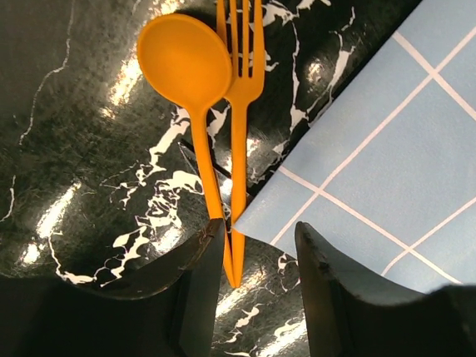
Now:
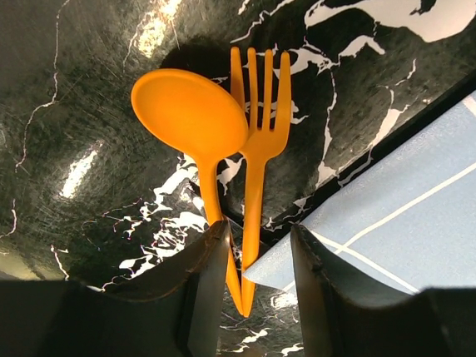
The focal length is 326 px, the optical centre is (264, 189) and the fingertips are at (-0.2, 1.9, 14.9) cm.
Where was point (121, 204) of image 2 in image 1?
[118, 169]
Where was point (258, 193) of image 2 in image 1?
[242, 137]
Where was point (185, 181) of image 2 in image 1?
[178, 137]
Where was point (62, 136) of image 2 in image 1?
[69, 101]
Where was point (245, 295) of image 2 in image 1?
[235, 261]
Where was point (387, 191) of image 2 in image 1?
[348, 128]
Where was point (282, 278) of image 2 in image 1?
[269, 228]
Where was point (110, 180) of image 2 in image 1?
[109, 144]
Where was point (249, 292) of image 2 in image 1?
[239, 254]
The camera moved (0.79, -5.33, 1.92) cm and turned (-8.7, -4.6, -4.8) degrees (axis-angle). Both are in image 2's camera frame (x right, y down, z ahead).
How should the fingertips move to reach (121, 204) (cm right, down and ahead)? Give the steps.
Same point in image 1: (118, 169)
Lens distortion: small
Corrected for the turn = (118, 169) rotated by (8.7, 4.6, 4.8) degrees = (150, 109)
Parallax in y = 109 - 204 = -95 px
Pixels from centre = 109 - 189 = -80 px
Depth = (focal length · move down - pixels from centre · move ahead) / parallax = (326 · (-5.33) - (-80) · 1.92) / (-95) = (-1737.58 - (-153.6)) / (-95) = -1583.98 / (-95) = 16.7 cm
Right of the camera = (x - centre x) · depth / focal length = (121 - 264) · 16.7 / 326 = -7.3 cm
Down from the camera = (y - centre y) · depth / focal length = (204 - 189) · 16.7 / 326 = 0.8 cm
Offset = (right, down, depth) - fingertips = (-7.3, 0.8, 16.7) - (-0.2, 1.9, 14.9) = (-7.1, -1.1, 1.8) cm
Between the fingers? no
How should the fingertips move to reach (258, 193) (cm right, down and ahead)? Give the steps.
Same point in image 1: (242, 137)
Lens distortion: small
Corrected for the turn = (242, 137) rotated by (8.7, 4.6, 4.8) degrees = (275, 84)
Parallax in y = 84 - 193 = -109 px
Pixels from centre = 84 - 189 = -105 px
Depth = (focal length · move down - pixels from centre · move ahead) / parallax = (326 · (-5.33) - (-105) · 1.92) / (-109) = (-1737.58 - (-201.6)) / (-109) = -1535.98 / (-109) = 14.1 cm
Right of the camera = (x - centre x) · depth / focal length = (258 - 264) · 14.1 / 326 = -0.3 cm
Down from the camera = (y - centre y) · depth / focal length = (193 - 189) · 14.1 / 326 = 0.2 cm
Offset = (right, down, depth) - fingertips = (-0.3, 0.2, 14.1) - (-0.2, 1.9, 14.9) = (-0.1, -1.7, -0.8) cm
Between the fingers? maybe
